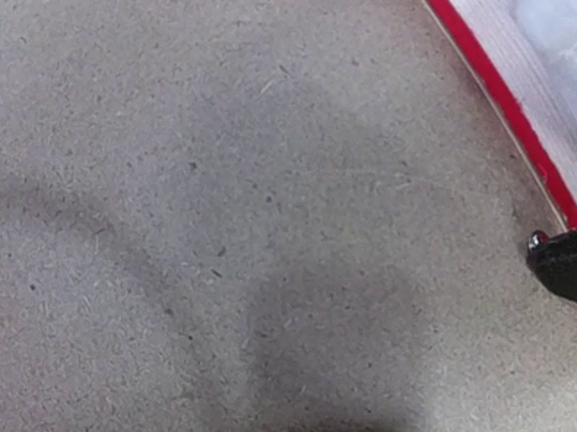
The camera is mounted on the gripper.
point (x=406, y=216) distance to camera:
11.4 cm
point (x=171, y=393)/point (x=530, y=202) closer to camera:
point (x=171, y=393)
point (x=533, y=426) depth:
11.1 cm
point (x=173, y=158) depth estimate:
10.7 cm
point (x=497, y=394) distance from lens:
11.1 cm
